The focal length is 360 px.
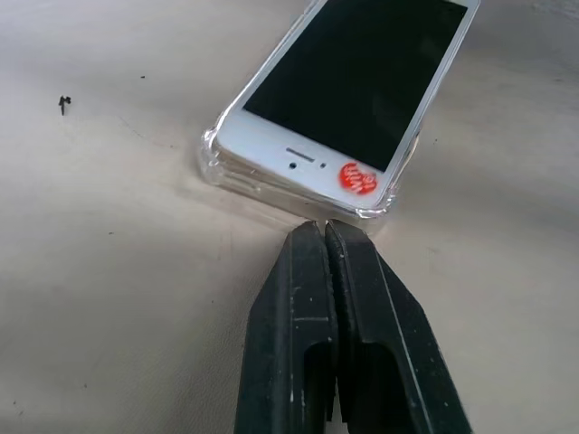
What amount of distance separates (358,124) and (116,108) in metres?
0.08

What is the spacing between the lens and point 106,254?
0.10 m

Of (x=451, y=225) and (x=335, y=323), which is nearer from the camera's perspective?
(x=335, y=323)

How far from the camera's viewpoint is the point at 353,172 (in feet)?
0.34

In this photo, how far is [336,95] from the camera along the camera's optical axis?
0.387 feet

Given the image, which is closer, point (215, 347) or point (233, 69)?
point (215, 347)

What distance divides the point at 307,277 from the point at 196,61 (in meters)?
0.10

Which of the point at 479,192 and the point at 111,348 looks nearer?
the point at 111,348

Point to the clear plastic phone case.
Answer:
(211, 155)

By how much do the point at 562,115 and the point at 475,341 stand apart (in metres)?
0.10

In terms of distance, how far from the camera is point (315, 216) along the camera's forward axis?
104 millimetres

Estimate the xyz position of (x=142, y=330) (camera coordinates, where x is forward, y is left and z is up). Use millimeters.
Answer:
(86, 36, -27)

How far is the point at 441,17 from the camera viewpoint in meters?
0.14

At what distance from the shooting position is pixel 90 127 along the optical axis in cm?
11.6

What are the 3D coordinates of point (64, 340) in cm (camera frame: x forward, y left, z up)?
(8.3, 5.3, -2.9)

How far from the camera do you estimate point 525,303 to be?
9.6cm

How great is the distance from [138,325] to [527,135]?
142 mm

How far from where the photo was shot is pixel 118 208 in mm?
102
